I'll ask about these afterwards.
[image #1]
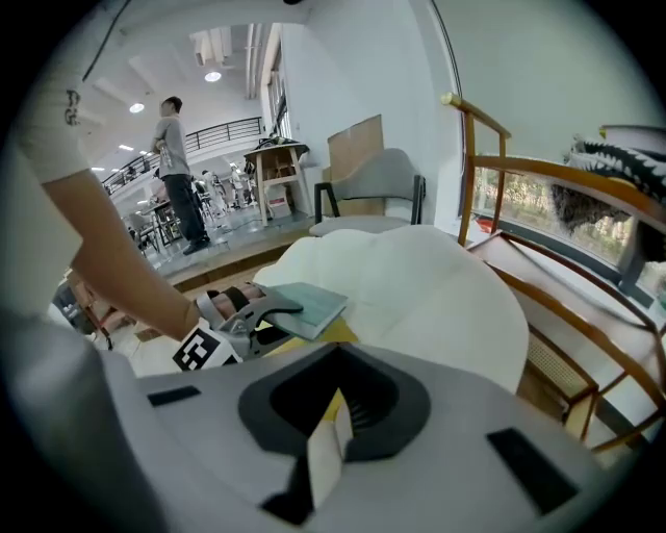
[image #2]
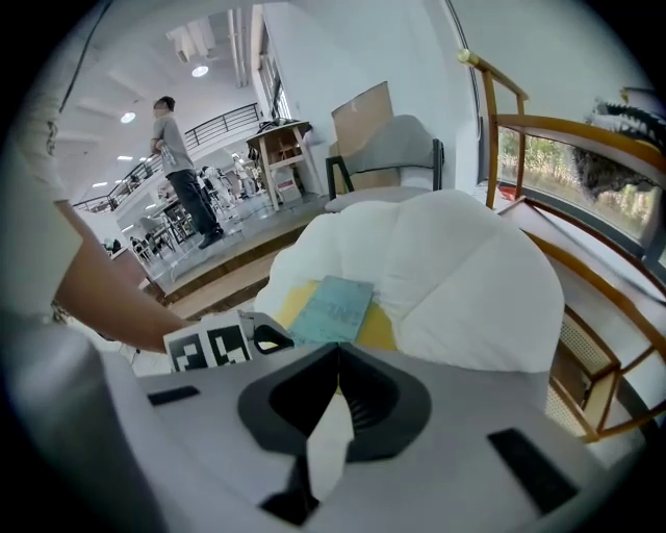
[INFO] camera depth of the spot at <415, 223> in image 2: 34.8 centimeters
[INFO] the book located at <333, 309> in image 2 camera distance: 41.7 centimeters
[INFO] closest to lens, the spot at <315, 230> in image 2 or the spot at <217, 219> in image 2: the spot at <315, 230> in image 2
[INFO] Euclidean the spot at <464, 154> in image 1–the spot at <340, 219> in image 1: 71.4 centimeters
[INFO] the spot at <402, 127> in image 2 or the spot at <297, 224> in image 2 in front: the spot at <402, 127> in image 2
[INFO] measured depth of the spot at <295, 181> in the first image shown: 191.8 centimeters
